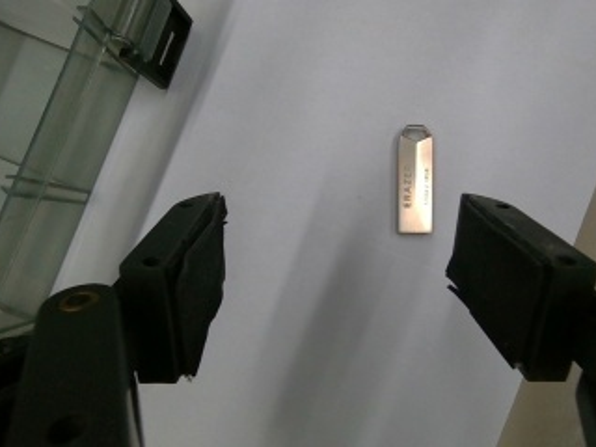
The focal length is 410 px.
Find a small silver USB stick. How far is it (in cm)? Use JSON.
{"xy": [414, 181], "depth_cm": 14.4}
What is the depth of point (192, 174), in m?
0.147
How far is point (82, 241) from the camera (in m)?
0.146
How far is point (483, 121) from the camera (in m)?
0.149
